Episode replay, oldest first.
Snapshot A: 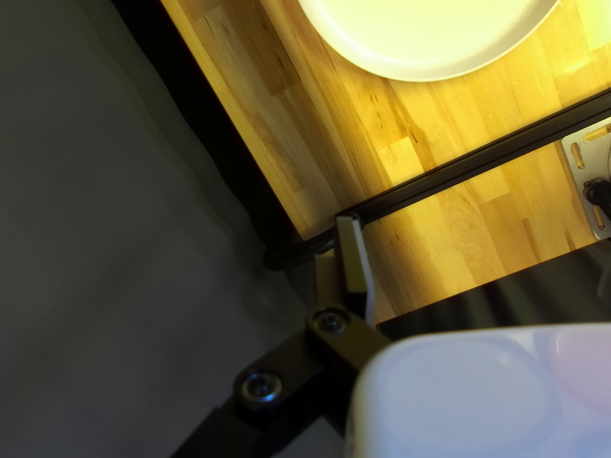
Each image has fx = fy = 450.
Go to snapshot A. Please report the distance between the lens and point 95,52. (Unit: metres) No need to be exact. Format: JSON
{"answer_m": 0.49}
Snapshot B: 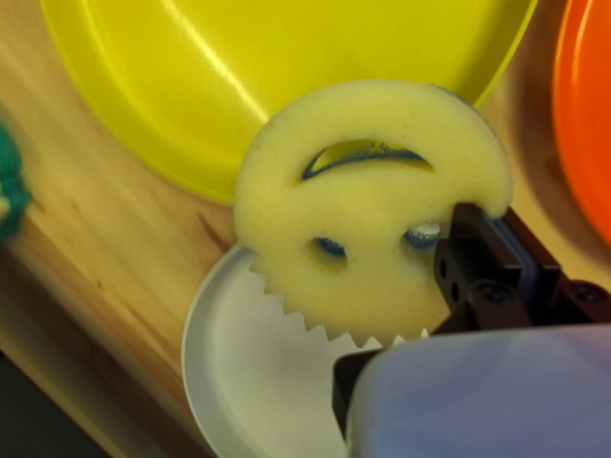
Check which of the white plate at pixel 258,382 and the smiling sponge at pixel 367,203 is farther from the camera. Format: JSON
{"answer": "white plate"}
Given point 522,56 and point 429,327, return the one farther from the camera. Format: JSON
{"answer": "point 522,56"}
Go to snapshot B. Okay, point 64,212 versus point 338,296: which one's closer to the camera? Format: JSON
{"answer": "point 338,296"}
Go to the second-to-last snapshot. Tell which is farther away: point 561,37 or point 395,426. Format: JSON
{"answer": "point 561,37"}
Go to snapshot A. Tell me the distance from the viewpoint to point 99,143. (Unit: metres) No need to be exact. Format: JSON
{"answer_m": 0.43}
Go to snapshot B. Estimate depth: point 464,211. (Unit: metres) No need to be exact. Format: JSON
{"answer_m": 0.14}
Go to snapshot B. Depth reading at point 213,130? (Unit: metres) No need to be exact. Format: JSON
{"answer_m": 0.27}
